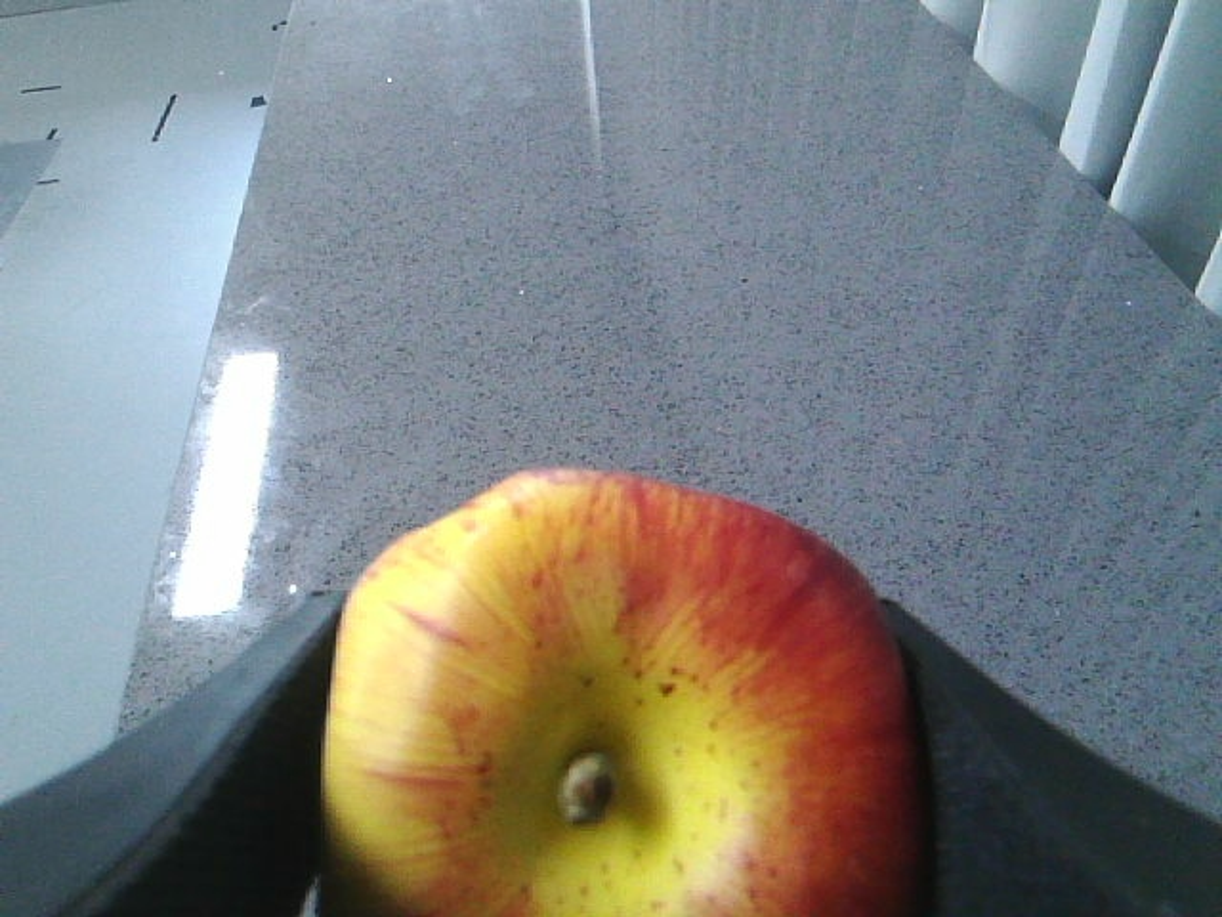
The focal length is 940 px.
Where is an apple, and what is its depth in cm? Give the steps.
Location: (621, 692)
Opposite edges: (333, 693), (905, 693)
Span in pixels = 905 - 333 = 572 px
Real span ≈ 5.7 cm
Depth = focal length · real span / span in pixels = 940 · 5.7 / 572 = 9.4 cm
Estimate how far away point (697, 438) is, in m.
0.563
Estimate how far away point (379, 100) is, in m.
0.907
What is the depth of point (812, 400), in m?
0.580
